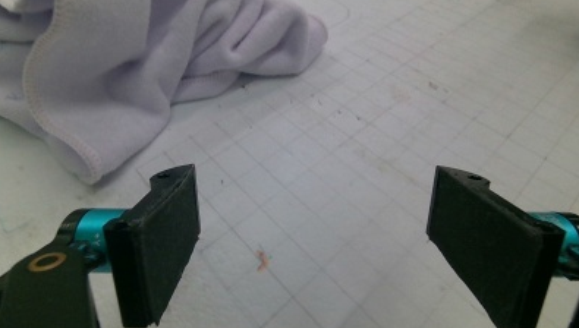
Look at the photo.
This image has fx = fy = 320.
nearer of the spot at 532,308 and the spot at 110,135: the spot at 532,308
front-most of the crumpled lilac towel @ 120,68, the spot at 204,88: the crumpled lilac towel @ 120,68
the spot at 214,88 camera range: 9.2 inches
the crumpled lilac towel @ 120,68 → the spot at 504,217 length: 8.2 inches
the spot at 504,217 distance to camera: 2.8 inches
